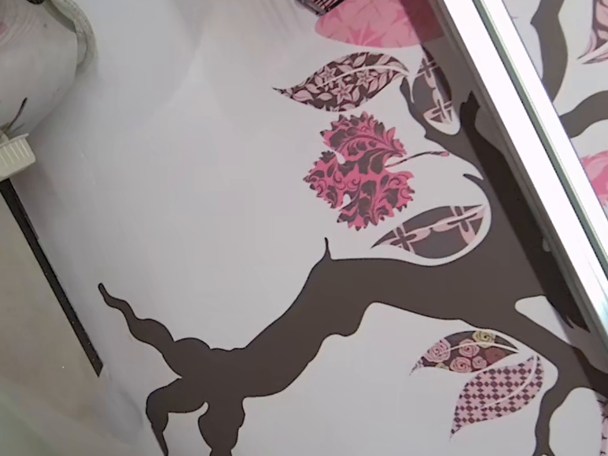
sensor-to-point at (311, 203) distance	456 mm
the point at (436, 368) distance from the point at (406, 214)	124 mm
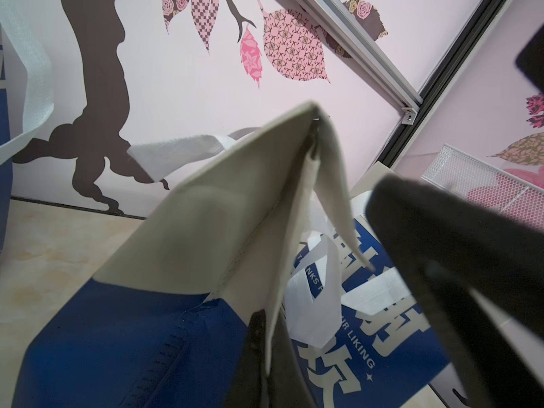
sensor-to-point at (334, 17) distance	360 mm
the point at (436, 120) distance from the point at (428, 123)	16 mm
